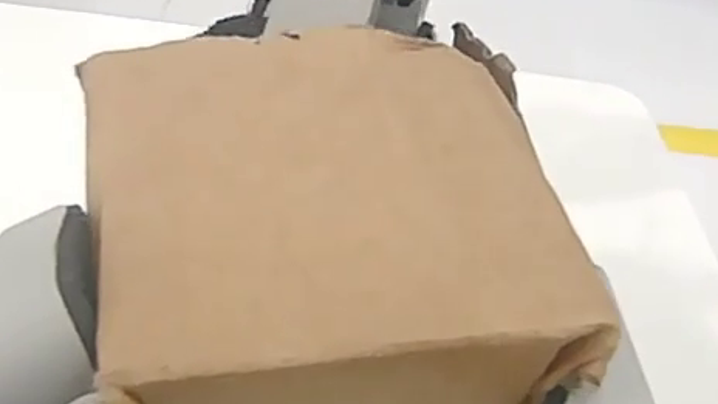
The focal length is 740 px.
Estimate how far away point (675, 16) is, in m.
2.08
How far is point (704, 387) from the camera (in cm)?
38.8
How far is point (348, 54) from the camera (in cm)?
13.3
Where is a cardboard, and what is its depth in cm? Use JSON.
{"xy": [345, 279], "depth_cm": 10.0}
